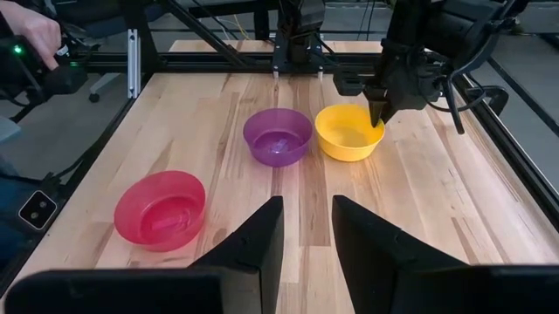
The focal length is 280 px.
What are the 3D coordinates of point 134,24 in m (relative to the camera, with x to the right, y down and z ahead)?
(-0.334, -0.298, 0.623)

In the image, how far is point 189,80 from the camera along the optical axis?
68.0 centimetres

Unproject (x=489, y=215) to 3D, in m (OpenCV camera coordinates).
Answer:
(0.300, 0.082, 0.414)

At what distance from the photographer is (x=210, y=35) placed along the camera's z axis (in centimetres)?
63.7

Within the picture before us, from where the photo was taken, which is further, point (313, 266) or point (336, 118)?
point (336, 118)

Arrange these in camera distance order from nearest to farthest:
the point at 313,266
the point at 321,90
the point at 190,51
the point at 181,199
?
the point at 313,266, the point at 181,199, the point at 321,90, the point at 190,51

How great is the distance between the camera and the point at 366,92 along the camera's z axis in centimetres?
45.0

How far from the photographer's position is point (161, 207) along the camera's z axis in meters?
0.426

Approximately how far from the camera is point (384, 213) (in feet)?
1.373

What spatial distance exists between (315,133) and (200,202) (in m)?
0.246

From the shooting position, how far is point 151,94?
0.640 metres

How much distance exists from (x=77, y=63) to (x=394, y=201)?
813 mm

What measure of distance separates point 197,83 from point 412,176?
1.669ft

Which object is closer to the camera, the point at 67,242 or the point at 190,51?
the point at 67,242

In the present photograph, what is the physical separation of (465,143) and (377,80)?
22.4 centimetres

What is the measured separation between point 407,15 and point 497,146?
0.320 m

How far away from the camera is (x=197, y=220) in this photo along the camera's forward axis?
376mm

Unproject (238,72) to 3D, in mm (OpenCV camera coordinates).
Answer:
(-118, -214, 700)

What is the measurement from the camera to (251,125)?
0.510 m

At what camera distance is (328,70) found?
680mm

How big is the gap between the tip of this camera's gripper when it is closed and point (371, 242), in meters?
0.041

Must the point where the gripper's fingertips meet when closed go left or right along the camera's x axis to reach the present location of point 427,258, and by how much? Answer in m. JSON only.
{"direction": "right", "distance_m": 0.020}

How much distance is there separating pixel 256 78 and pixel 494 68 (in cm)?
256.1

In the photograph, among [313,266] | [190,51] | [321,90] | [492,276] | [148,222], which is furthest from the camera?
[190,51]

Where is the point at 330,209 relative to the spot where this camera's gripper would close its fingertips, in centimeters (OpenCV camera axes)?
(5.6, 5.7, 31.5)

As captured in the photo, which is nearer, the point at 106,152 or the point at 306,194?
the point at 306,194

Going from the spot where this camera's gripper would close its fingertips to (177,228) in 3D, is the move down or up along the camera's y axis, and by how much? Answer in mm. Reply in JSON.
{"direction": "down", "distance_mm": 80}
